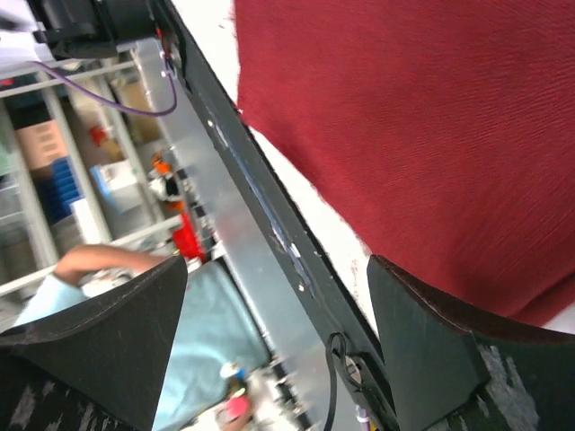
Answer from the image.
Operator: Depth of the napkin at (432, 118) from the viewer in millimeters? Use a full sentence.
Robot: The camera's distance to the napkin at (432, 118) comes out to 135 mm.
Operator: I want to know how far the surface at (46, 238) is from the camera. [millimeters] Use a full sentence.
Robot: From where the picture was taken, the surface at (46, 238) is about 1989 mm away.
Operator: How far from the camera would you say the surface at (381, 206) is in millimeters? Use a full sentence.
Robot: The surface at (381, 206) has a depth from the camera of 190 mm.
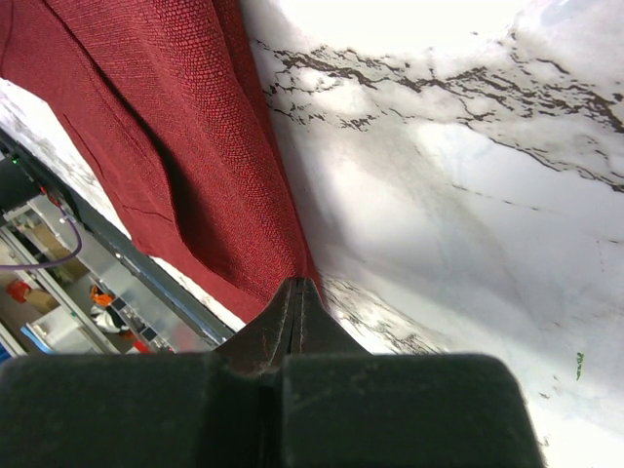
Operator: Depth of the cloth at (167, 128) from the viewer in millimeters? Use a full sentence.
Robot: The camera's distance to the cloth at (167, 128) comes out to 175 mm.
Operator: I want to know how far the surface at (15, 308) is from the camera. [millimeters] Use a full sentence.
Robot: From where the picture was taken, the surface at (15, 308) is about 2211 mm away.
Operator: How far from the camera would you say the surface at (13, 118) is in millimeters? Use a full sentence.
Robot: The surface at (13, 118) has a depth from the camera of 429 mm.
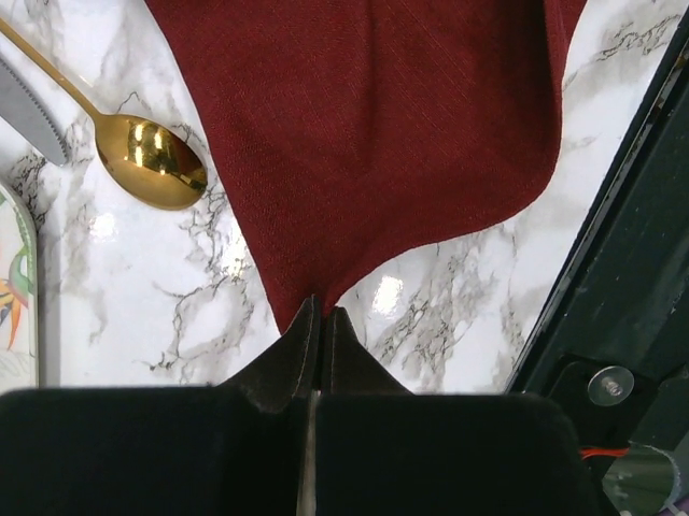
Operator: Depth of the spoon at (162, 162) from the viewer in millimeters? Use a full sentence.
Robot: The camera's distance to the spoon at (162, 162) comes out to 210 mm.
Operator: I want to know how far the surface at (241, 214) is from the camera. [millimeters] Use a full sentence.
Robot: From where the picture was taken, the surface at (241, 214) is about 212 mm away.
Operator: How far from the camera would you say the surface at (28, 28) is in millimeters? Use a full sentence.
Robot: The surface at (28, 28) has a depth from the camera of 196 mm.
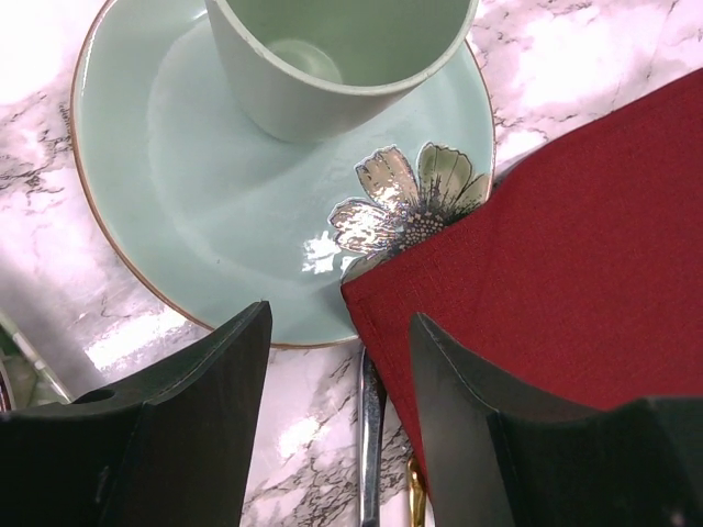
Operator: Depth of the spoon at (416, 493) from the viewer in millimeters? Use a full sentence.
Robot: The camera's distance to the spoon at (416, 493) comes out to 244 mm.
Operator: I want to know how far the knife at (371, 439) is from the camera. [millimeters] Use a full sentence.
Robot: From where the picture was taken, the knife at (371, 439) is about 233 mm away.
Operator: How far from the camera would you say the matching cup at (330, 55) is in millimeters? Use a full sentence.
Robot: The matching cup at (330, 55) has a depth from the camera of 214 mm.
